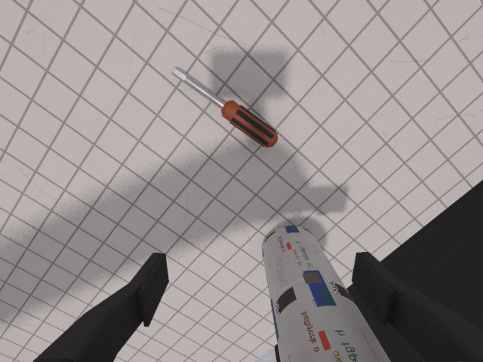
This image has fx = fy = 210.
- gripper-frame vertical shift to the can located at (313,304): 1.4 centimetres down
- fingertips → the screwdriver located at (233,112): 10.5 centimetres
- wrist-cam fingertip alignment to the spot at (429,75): 13.1 centimetres right / 11.4 centimetres up
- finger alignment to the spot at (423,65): 12.5 centimetres right / 12.1 centimetres up
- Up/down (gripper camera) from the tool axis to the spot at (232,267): Down
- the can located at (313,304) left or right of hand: Right
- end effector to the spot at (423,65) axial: 7.2 centimetres
